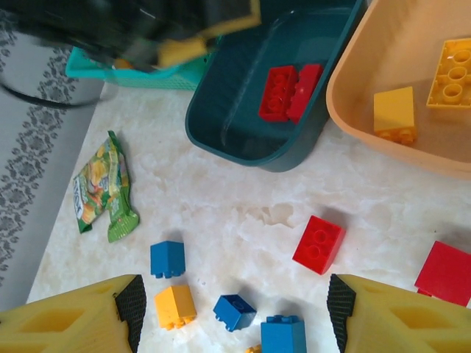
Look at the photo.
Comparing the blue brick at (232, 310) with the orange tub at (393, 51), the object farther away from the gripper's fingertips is the orange tub.
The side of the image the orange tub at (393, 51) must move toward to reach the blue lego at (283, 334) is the left.
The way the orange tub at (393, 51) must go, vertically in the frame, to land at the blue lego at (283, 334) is down.
